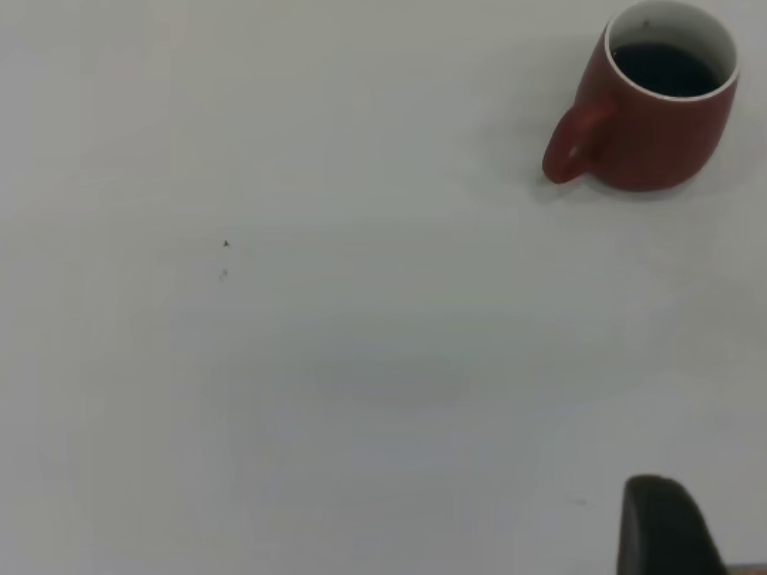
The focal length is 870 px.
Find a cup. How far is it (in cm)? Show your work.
Location: (656, 123)
Endpoints: (583, 74), (719, 141)
Size in pixels = sqrt((719 - 583)**2 + (141 - 74)**2) = 152 px
Real size ~ 9.3 cm
Distance = focal length * real size / size in pixels = 870 * 9.3 / 152 = 53.2 cm
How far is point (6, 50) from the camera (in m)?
0.595
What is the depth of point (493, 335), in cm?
51.6
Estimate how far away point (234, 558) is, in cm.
45.6
